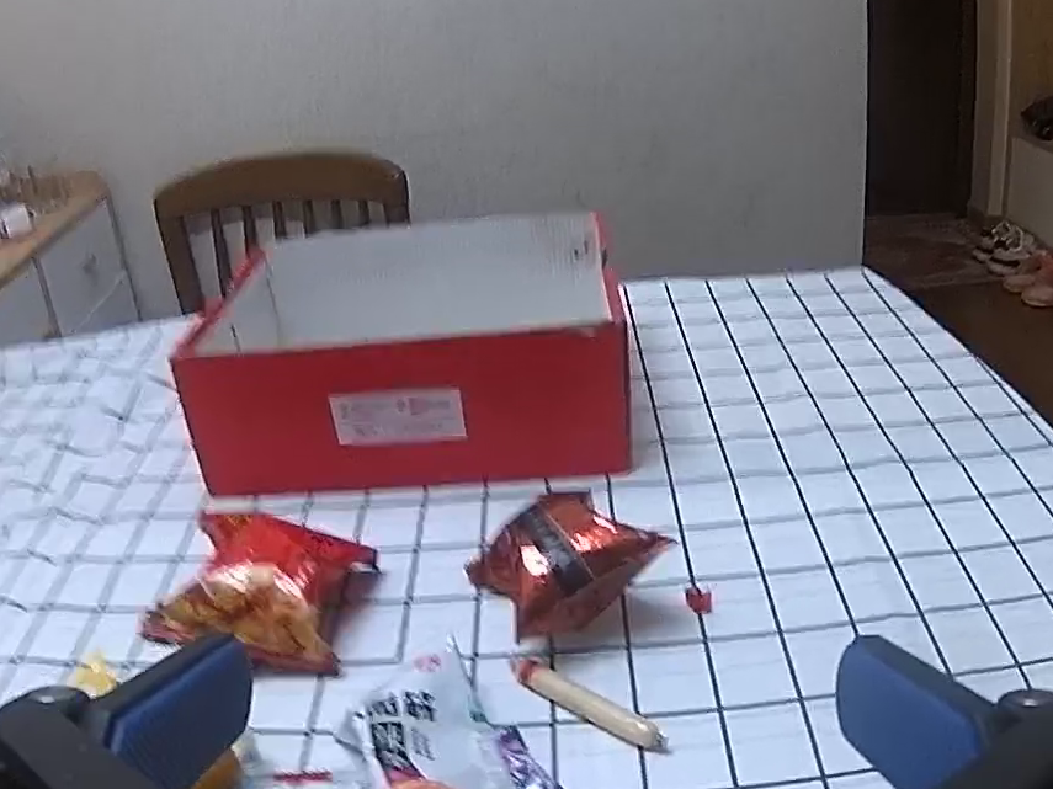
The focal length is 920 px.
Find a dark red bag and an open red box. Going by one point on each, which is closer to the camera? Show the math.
Dark red bag: pixel (562, 556), depth ≈ 43.0 cm
Open red box: pixel (405, 396), depth ≈ 54.1 cm
Comparison: 43.0 < 54.1
Answer: dark red bag
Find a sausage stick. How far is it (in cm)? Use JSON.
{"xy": [595, 707], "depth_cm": 39.7}
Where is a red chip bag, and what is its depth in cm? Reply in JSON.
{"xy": [261, 593], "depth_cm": 42.6}
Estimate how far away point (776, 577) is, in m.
0.478
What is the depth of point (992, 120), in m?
2.905
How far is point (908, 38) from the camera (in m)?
2.861
